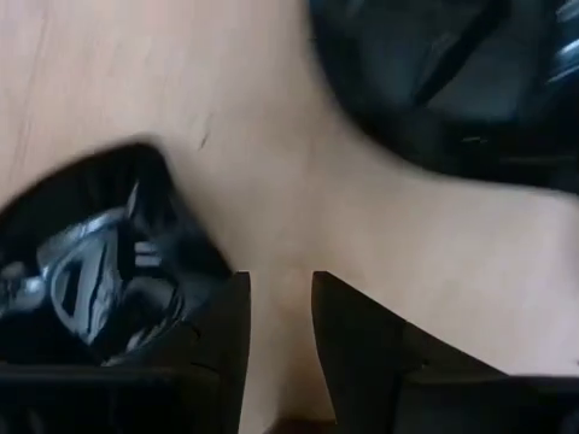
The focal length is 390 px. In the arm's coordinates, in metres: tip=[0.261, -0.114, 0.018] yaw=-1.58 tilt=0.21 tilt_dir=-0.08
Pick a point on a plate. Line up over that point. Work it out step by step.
Plate: pixel (187, 259)
Spot straight below the gripper: (260, 264)
Error right in the image ≈ -0.024 m
Error up in the image ≈ 0.006 m
Image right, in the arm's axes = (cos(yaw), sin(yaw)) = (cos(-1.58), sin(-1.58)) = (-0.009, -1.000)
Image up, in the arm's axes = (-sin(yaw), cos(yaw)) = (1.000, -0.009)
Move = error right * image right + error up * image up = -0.024 * (-0.009, -1.000) + 0.006 * (1.000, -0.009) = (0.006, 0.024) m
Target = tip + move = (0.261, -0.114) + (0.006, 0.024) = (0.267, -0.090) m
Distance to move = sqrt(0.006^2 + 0.024^2) = 0.025 m
Lined up already (within 0.02 m)? 0.025 >= 0.02, so no
